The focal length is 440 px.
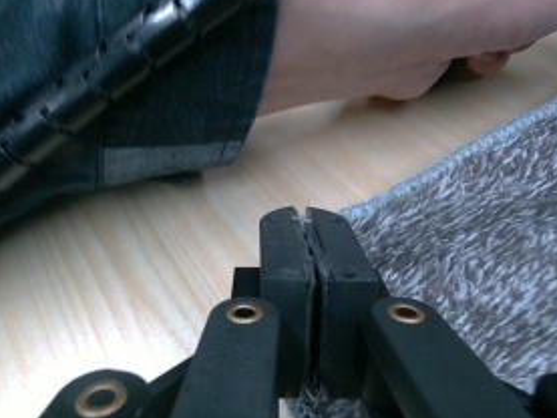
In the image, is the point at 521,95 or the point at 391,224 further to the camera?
the point at 521,95

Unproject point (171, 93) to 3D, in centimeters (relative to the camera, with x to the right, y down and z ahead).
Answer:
(-3.0, -3.3, 12.3)

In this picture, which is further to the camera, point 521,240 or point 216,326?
point 521,240

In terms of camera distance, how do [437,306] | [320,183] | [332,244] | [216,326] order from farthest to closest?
[320,183], [437,306], [332,244], [216,326]

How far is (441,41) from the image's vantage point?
0.149 metres

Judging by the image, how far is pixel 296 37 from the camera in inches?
5.14

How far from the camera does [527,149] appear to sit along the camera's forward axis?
0.539 feet

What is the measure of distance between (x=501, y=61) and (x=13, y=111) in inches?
7.12

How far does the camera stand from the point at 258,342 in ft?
0.204

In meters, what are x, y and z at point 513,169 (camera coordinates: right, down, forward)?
(0.084, -0.014, 0.160)

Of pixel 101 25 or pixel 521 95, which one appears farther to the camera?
pixel 521 95

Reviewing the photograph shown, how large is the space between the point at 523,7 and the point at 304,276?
0.429 feet

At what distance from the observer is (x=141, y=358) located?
0.123 meters

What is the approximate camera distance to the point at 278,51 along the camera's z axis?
0.434ft

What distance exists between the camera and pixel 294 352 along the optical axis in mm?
78

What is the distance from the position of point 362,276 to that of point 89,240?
107 millimetres

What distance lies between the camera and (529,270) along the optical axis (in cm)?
13.5

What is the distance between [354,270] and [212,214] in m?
0.085

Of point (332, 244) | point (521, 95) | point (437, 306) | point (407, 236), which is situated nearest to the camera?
point (332, 244)

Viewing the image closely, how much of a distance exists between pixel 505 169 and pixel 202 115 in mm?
109

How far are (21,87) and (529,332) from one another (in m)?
0.144

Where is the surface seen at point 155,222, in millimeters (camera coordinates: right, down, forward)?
(-43, 5, 152)

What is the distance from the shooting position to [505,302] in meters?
0.119
